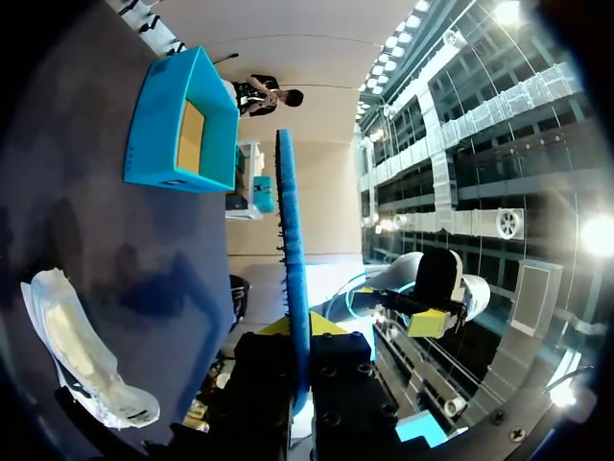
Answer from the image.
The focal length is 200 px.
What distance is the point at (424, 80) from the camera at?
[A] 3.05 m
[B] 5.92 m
A
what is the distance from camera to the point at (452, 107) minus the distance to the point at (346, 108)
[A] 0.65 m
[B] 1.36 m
A
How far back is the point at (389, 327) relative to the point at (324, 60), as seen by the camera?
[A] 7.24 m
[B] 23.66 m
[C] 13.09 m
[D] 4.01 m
D
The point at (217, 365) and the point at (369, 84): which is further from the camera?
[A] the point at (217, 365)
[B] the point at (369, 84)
B
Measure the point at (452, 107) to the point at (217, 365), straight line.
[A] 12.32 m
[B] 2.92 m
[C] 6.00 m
C
